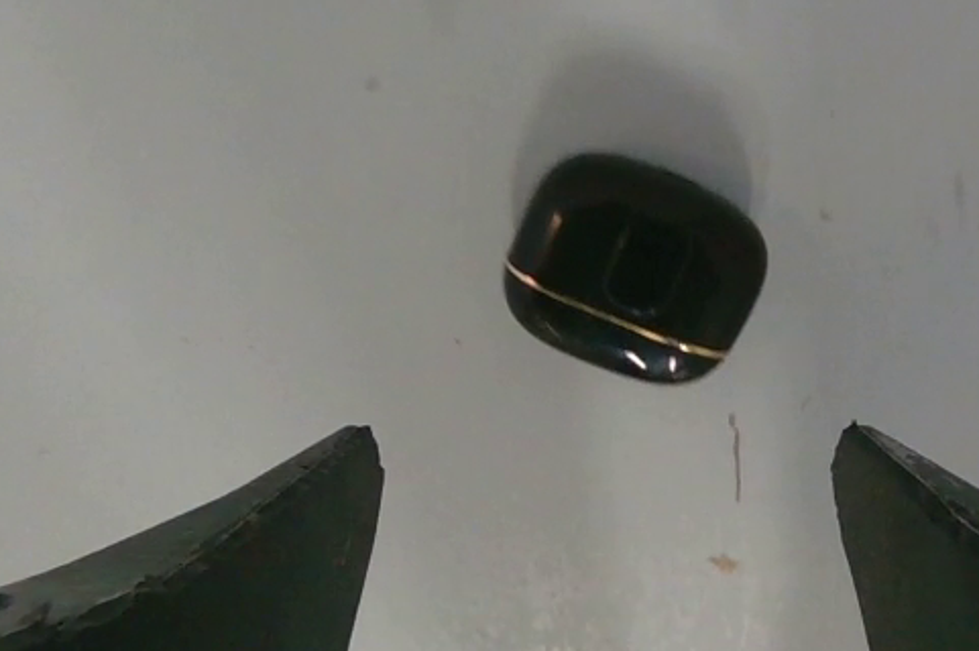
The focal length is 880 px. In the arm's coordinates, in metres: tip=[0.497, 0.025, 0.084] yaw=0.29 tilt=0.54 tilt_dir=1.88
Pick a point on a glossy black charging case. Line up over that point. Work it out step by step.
Glossy black charging case: pixel (636, 257)
Where the gripper would land: (609, 356)
Error right in the picture ≈ 0.006 m
Error up in the picture ≈ 0.022 m
Picture right, in the arm's axes = (cos(yaw), sin(yaw)) = (cos(0.29), sin(0.29)) = (0.958, 0.286)
Picture up, in the arm's axes = (-sin(yaw), cos(yaw)) = (-0.286, 0.958)
Move = error right × picture right + error up × picture up = 0.006 × (0.958, 0.286) + 0.022 × (-0.286, 0.958) = (-0.001, 0.023) m
New position = tip + move = (0.497, 0.025) + (-0.001, 0.023) = (0.496, 0.048) m
Distance to move = √((-0.001)² + 0.023²) = 0.023 m
Lined up before moving (within 0.02 m)? 0.023 ≥ 0.02, so no
